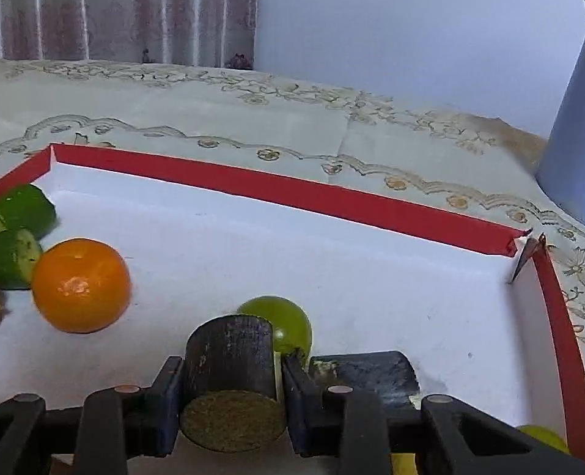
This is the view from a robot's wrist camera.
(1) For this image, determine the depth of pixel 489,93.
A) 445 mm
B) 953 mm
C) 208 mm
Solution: B
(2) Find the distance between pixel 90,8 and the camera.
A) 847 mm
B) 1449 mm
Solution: A
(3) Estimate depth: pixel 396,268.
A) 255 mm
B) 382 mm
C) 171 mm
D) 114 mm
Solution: A
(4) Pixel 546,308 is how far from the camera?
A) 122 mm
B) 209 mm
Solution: B
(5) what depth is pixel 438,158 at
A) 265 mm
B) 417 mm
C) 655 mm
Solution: B
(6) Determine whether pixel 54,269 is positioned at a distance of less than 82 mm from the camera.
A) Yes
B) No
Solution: B
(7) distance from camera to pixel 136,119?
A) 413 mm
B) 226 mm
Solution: A
